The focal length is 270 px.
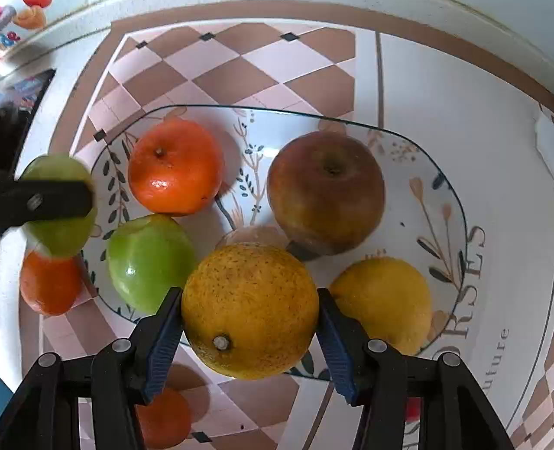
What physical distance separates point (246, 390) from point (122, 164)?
19.7 cm

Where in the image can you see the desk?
[466, 95]

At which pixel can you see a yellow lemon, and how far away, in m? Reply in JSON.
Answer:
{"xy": [384, 302], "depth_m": 0.107}

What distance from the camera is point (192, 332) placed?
95 mm

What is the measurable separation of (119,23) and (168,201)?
30.5 cm

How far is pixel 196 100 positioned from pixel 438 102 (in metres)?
0.211

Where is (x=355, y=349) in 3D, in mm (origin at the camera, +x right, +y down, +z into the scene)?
(26, 40, 77)

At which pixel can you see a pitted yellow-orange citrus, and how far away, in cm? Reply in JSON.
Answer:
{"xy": [248, 309], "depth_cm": 9.0}

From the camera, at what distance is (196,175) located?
141mm

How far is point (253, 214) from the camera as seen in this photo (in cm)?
17.6

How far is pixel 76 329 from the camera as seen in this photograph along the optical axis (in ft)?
0.604

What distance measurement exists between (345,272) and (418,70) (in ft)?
0.651

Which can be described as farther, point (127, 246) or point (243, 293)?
point (127, 246)

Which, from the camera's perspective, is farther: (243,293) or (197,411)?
(197,411)

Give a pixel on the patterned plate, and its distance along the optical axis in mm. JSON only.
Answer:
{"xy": [441, 207], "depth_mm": 151}

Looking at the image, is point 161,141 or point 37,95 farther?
point 37,95

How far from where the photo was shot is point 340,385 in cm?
7.4

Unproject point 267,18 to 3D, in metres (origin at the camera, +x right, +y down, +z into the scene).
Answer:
(-0.003, -0.207, 0.210)

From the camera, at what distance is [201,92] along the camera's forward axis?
202 mm

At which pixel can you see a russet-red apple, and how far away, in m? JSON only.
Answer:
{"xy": [325, 192], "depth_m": 0.117}

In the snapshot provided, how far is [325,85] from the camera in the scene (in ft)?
0.633

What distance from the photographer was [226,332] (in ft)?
0.292

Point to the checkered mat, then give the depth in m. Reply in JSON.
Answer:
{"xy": [232, 69], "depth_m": 0.203}
